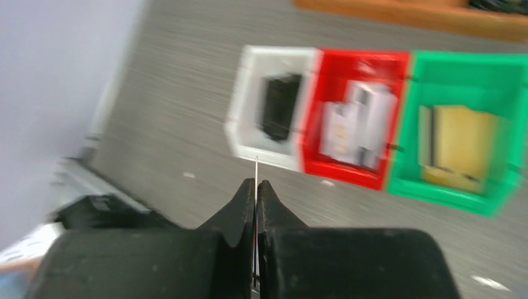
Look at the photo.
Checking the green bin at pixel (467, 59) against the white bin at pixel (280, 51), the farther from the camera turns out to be the white bin.
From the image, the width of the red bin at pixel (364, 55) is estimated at 11.6 centimeters.
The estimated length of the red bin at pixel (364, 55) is 17.7 centimeters.
